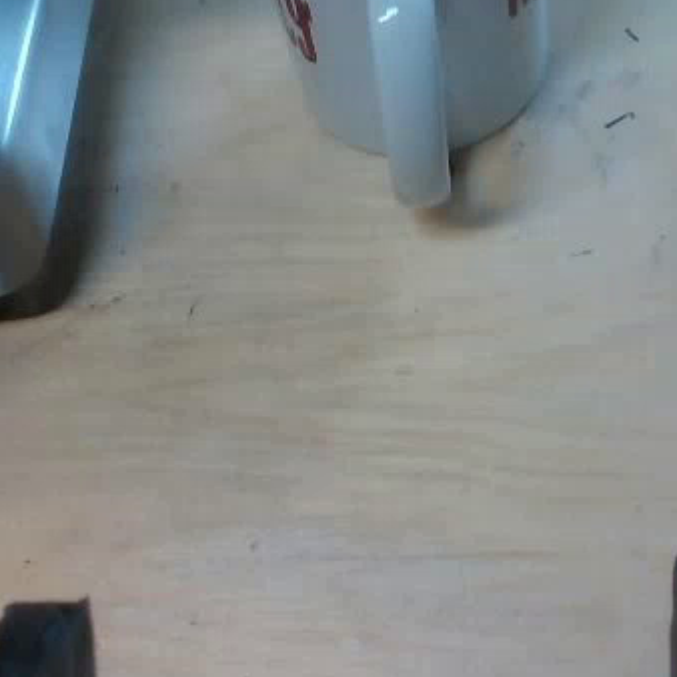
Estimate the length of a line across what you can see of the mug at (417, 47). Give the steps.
Actual span ≈ 7.8 cm
Edges: (293, 47), (547, 47)
Apparent span = 547 - 293 = 254 px
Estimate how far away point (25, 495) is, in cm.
33.4
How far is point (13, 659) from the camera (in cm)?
9.9
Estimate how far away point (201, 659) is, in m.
0.300
